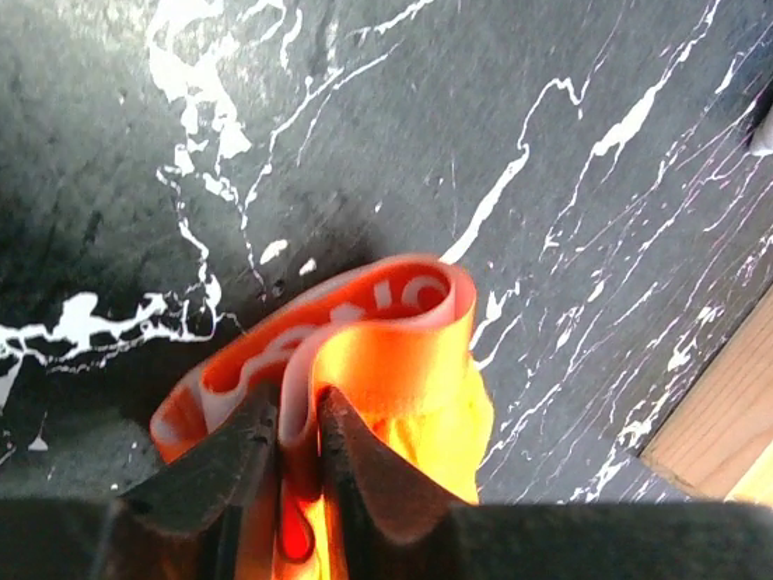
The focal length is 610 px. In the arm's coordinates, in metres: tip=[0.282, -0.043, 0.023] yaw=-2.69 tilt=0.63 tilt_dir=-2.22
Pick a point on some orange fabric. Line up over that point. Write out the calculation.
Orange fabric: at (367, 338)
Spot straight below the gripper: (274, 372)
Gap right in the image ≈ 0.011 m
Gap up in the image ≈ 0.020 m
Image right, in the arm's axes = (cos(yaw), sin(yaw)) = (cos(-2.69), sin(-2.69)) = (-0.900, -0.436)
Image up, in the arm's axes = (-sin(yaw), cos(yaw)) = (0.436, -0.900)
Move = gap right * image right + gap up * image up = 0.011 * (-0.900, -0.436) + 0.020 * (0.436, -0.900) = (-0.001, -0.023) m
Target = tip + move = (0.282, -0.043) + (-0.001, -0.023) = (0.281, -0.066) m
Distance to move = sqrt((-0.001)^2 + (-0.023)^2) = 0.023 m
Lined up already (within 0.02 m)? 0.023 >= 0.02, so no
